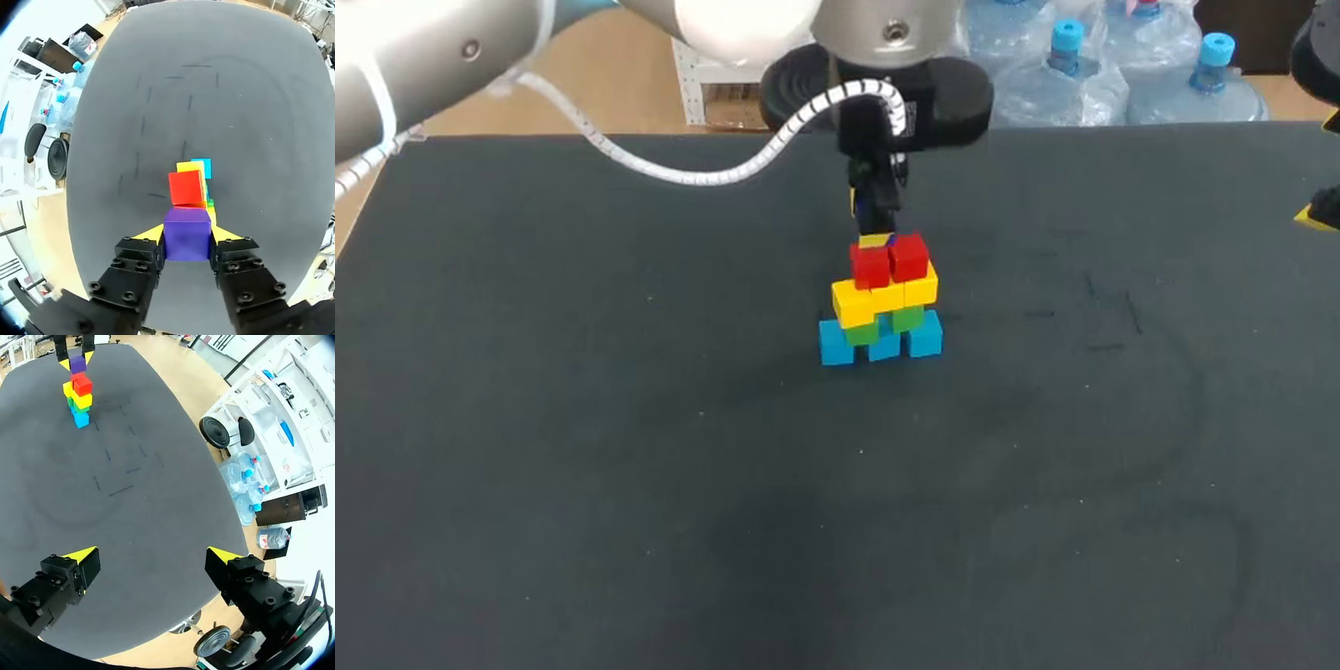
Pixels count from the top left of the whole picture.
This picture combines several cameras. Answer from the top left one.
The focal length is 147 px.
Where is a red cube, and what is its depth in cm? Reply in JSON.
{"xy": [187, 188], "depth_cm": 13.6}
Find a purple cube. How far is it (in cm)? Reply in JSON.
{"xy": [187, 233], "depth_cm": 9.5}
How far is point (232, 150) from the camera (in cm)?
24.4
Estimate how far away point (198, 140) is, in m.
0.25
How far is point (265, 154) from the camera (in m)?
0.24
